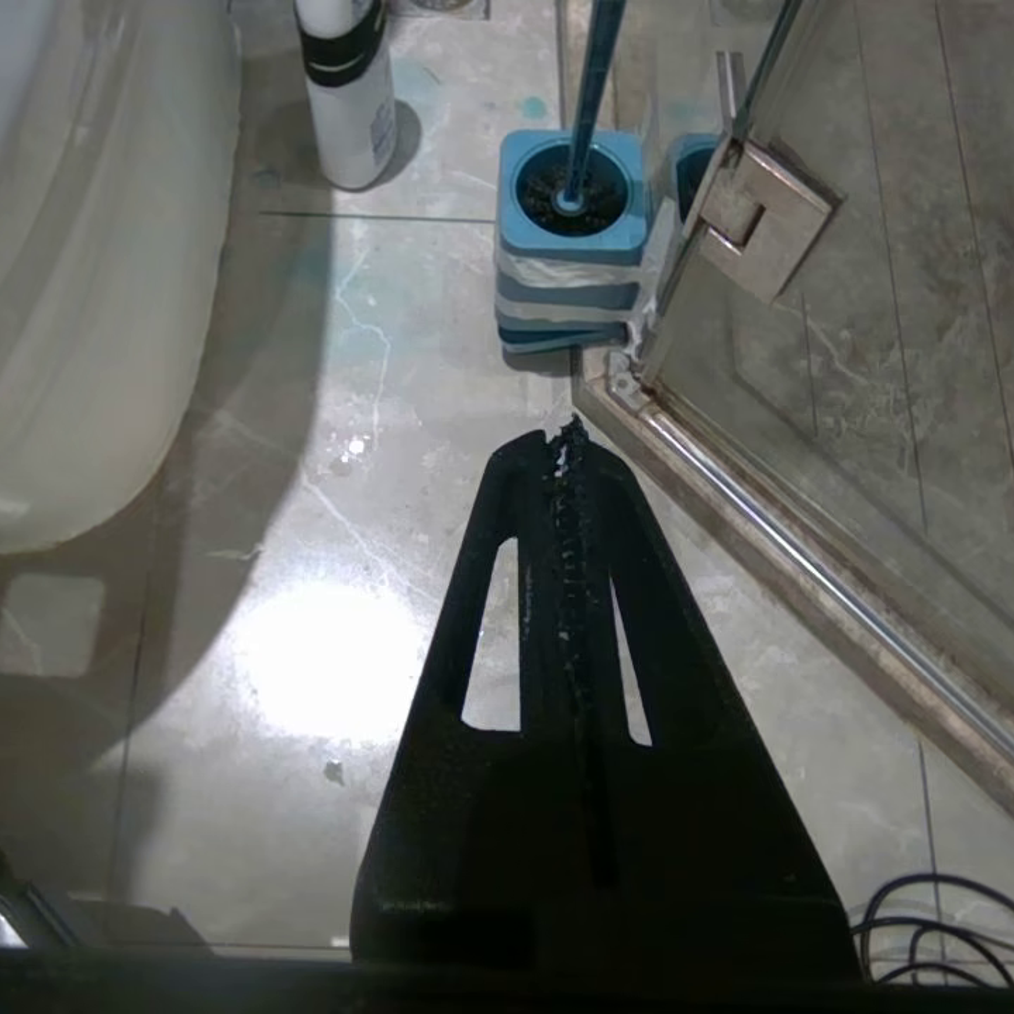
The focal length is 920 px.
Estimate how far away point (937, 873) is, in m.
0.619
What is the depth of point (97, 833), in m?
0.627
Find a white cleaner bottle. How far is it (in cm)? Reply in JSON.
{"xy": [347, 93], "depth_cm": 70.5}
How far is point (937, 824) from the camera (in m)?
0.631
